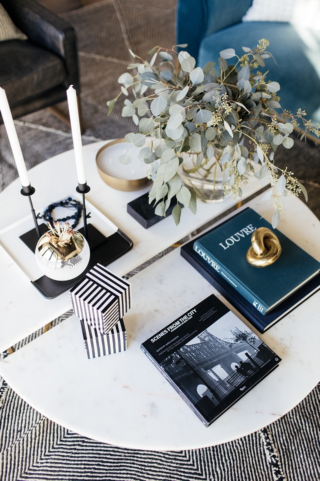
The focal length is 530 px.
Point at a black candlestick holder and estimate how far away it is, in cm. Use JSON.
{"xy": [83, 192], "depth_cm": 111.1}
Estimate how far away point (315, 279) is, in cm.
123.1
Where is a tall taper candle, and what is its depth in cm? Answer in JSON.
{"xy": [76, 134], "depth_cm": 102.9}
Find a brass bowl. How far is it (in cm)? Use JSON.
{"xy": [120, 170], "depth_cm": 138.0}
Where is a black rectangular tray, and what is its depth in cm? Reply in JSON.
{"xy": [97, 255], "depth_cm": 125.3}
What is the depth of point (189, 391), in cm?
104.2
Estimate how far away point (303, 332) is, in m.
1.163
